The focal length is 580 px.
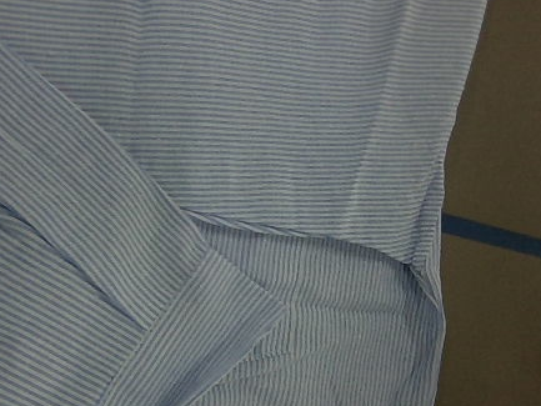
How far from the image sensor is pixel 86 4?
0.752ft

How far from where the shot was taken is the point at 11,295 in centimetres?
19.9

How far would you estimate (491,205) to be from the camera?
1.047ft

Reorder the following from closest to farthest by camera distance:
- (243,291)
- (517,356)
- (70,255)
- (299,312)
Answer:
(70,255)
(243,291)
(299,312)
(517,356)

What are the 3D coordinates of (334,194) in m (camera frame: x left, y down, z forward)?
(-0.029, -0.004, 0.271)

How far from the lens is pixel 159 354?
22.0cm

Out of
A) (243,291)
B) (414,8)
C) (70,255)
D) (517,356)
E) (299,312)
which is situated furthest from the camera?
(517,356)

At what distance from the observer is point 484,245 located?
31.6 centimetres

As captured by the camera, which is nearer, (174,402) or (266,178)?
(174,402)

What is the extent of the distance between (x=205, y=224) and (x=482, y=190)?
6.15 inches

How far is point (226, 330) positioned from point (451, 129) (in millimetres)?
155

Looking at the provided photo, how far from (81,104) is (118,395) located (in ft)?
0.373

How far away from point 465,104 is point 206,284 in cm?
17.0

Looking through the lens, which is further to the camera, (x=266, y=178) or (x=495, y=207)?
(x=495, y=207)

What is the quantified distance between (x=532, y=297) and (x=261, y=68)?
0.198 meters

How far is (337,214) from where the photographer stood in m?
0.270

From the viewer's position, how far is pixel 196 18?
9.75 inches

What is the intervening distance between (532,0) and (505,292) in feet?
0.523

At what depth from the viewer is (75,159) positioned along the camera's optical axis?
8.73 inches

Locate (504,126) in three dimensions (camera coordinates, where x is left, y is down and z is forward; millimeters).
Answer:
(-123, -40, 324)

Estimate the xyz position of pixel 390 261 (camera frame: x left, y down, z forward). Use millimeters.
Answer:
(-58, 29, 289)

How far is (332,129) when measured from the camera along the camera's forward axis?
0.275 meters

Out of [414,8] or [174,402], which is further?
[414,8]
